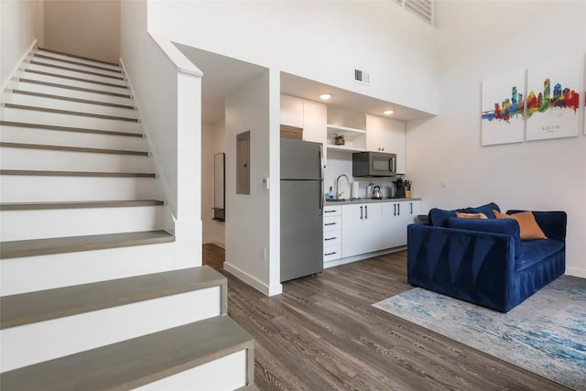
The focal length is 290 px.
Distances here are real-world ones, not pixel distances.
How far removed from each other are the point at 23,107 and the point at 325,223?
3.29 metres

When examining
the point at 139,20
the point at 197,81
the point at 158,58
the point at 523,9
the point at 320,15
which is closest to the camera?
the point at 197,81

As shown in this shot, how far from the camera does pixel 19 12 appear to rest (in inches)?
118

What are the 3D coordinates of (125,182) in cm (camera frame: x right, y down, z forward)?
(-124, -9, 214)

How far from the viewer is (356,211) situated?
429 cm

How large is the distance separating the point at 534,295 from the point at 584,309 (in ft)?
1.25

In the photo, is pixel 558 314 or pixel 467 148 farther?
pixel 467 148

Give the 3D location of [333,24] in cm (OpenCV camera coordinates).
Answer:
(50, -212, 358)

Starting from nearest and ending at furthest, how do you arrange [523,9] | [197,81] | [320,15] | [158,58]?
[197,81] < [158,58] < [320,15] < [523,9]

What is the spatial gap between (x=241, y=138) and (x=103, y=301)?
2.63 meters

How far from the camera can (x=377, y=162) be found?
4.87 metres

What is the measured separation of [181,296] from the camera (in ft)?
4.68

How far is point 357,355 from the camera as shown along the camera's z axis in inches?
76.6

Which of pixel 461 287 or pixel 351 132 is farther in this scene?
pixel 351 132

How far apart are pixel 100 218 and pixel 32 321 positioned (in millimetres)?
746

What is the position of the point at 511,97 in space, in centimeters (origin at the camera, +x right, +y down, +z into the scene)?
(316, -142, 417)

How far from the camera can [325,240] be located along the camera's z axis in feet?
13.0

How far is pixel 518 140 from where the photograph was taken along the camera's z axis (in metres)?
4.11

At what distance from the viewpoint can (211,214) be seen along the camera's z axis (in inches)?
221

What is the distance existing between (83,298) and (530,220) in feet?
15.2

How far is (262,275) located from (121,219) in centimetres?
173

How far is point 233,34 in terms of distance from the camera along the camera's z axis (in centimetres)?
279

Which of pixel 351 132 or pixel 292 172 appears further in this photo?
pixel 351 132
